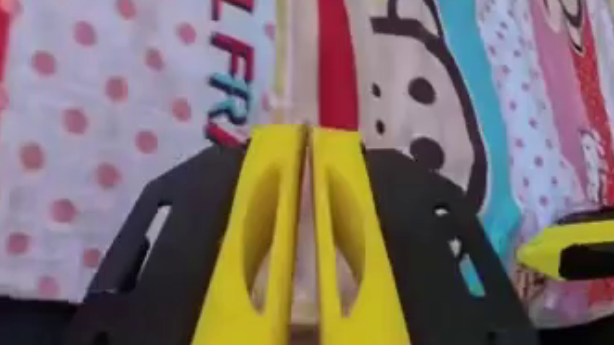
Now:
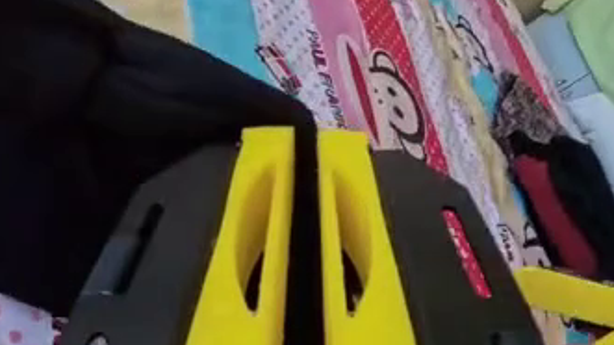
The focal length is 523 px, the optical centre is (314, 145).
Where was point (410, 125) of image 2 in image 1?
[572, 4]
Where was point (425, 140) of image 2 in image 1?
[582, 26]
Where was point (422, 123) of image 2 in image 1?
[580, 7]
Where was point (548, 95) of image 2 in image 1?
out of view
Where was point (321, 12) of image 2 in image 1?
out of view
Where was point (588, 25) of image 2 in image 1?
out of view
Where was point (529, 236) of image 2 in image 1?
out of view
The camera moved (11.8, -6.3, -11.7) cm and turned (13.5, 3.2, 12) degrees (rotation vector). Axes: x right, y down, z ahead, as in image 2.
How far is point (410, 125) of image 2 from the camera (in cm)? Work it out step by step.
In image 1: (572, 4)
Lens distortion: too large to triangulate
Estimated depth ≈ 77.4 cm
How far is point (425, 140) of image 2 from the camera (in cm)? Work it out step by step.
In image 1: (582, 26)
Lens distortion: too large to triangulate
Estimated depth ≈ 78.3 cm
